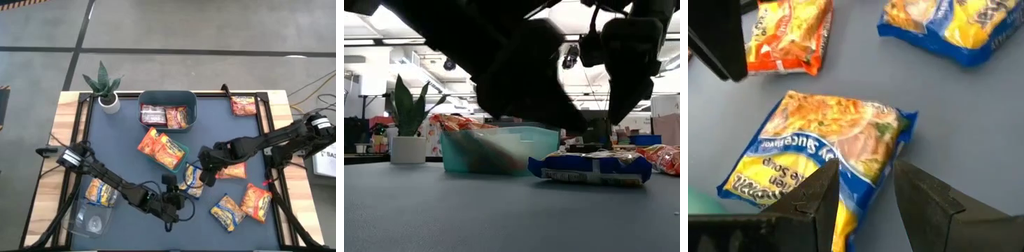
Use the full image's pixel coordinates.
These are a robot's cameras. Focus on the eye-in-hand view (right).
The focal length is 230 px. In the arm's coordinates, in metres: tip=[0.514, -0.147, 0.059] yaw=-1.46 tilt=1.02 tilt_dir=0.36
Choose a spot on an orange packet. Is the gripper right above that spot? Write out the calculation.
Orange packet: pixel (788, 35)
Where the gripper would land: (884, 191)
Error right in the picture ≈ -0.089 m
Error up in the picture ≈ 0.191 m
Picture right, in the arm's axes = (cos(yaw), sin(yaw)) = (cos(-1.46), sin(-1.46)) = (0.111, -0.994)
Picture up, in the arm's axes = (-sin(yaw), cos(yaw)) = (0.994, 0.111)
Move = error right × picture right + error up × picture up = -0.089 × (0.111, -0.994) + 0.191 × (0.994, 0.111) = (0.180, 0.110) m
Target = tip + move = (0.514, -0.147) + (0.180, 0.110) = (0.694, -0.037) m
Distance to move = √(0.180² + 0.110²) = 0.211 m
Lined up (within 0.02 m)? 0.211 ≥ 0.02, so no
